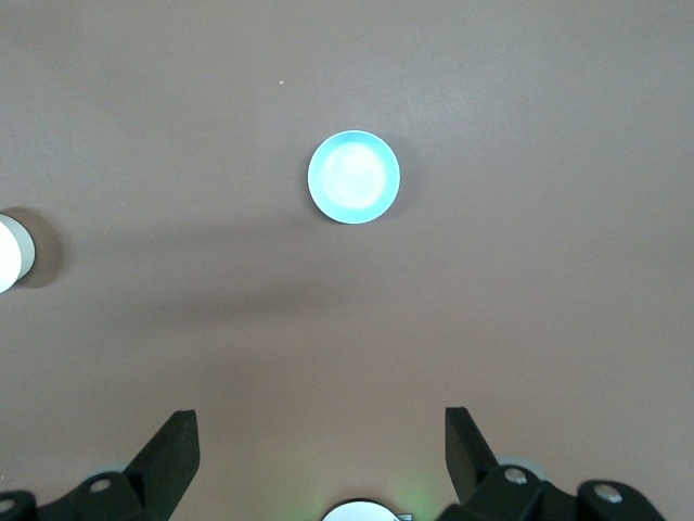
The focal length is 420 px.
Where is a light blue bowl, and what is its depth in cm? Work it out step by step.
Location: (352, 168)
Edge pixels: (354, 130), (354, 223)
Size in pixels = 223 - 130 = 93 px
Actual size ≈ 12.3 cm
Distance from the camera = focal length × actual size / size in pixels = 420 × 12.3 / 93 = 55.5 cm
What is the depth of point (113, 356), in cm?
64.8
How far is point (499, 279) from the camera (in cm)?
62.6
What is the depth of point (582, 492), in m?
0.096
